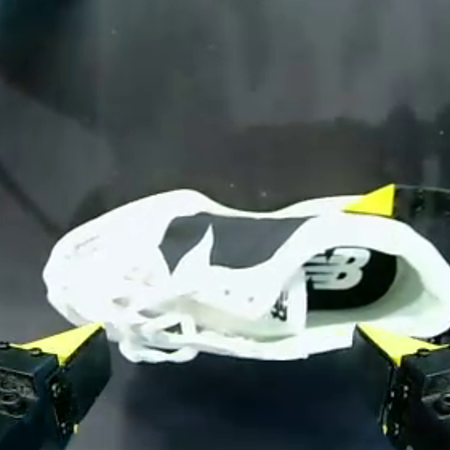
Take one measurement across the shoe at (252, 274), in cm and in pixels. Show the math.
Real size ≈ 8.6 cm
Endpoints: (252, 213), (252, 357)
Size in pixels = 357 − 213 = 144 px
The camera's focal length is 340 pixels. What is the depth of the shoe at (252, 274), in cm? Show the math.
Depth = focal length × real size / size in pixels = 340 × 8.6 / 144 = 20.3 cm
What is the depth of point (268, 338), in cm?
18.2
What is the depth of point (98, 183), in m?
0.28
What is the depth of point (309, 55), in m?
0.25
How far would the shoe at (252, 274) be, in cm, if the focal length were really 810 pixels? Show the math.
Depth = focal length × real size / size in pixels = 810 × 8.6 / 144 = 48.4 cm
